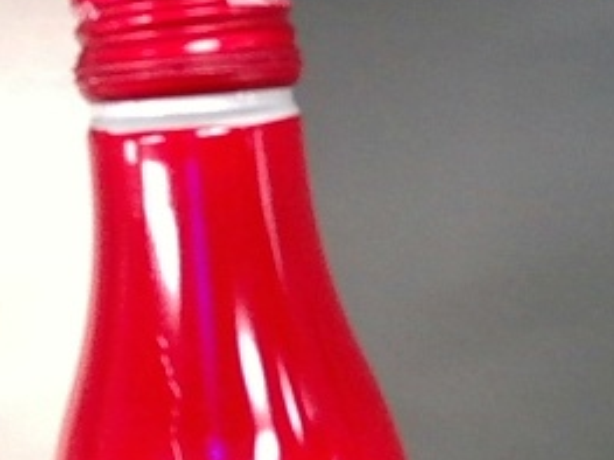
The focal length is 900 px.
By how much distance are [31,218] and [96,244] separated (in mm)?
206

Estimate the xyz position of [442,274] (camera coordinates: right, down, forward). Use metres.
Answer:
(0.048, 0.016, 0.323)

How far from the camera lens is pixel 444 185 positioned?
31.9 centimetres

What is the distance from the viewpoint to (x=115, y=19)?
0.369 feet

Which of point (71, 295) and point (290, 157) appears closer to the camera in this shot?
point (290, 157)

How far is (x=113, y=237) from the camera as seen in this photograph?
118 millimetres

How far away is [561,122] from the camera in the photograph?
316mm

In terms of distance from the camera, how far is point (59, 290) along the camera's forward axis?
321 millimetres

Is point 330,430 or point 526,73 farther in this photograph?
point 526,73

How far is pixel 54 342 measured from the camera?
1.061 feet

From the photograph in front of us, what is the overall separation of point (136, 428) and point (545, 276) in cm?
23.5

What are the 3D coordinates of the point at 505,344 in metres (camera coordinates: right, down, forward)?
(0.072, 0.042, 0.327)

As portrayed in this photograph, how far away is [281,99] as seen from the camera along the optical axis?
119 millimetres

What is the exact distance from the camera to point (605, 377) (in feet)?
1.079

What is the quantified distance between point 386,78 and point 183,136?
20.7 centimetres

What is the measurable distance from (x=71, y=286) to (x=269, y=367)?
22.0 cm

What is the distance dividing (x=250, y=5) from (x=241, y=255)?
1.26 inches

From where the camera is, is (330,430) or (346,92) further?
(346,92)

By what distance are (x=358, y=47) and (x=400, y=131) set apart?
3.3 cm

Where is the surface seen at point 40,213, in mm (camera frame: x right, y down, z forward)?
(-94, -6, 317)

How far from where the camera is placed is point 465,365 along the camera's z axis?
32.8 centimetres
